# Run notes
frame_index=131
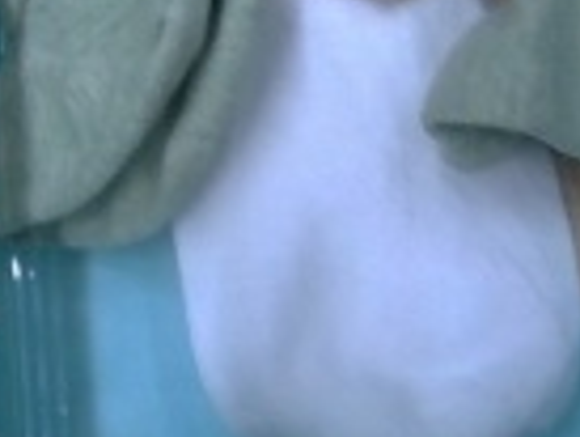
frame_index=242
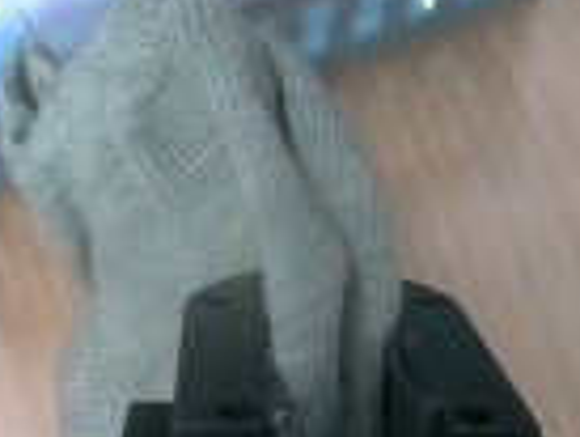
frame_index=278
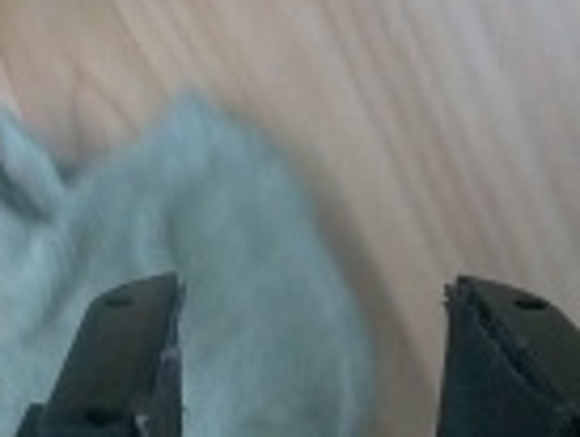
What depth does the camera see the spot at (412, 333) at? 164 millimeters
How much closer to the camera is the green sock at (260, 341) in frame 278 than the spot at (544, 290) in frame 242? 81 millimeters
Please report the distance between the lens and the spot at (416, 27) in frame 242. 258 millimeters
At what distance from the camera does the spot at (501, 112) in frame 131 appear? 172 millimeters
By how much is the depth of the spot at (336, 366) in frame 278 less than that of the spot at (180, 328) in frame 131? 39 millimeters
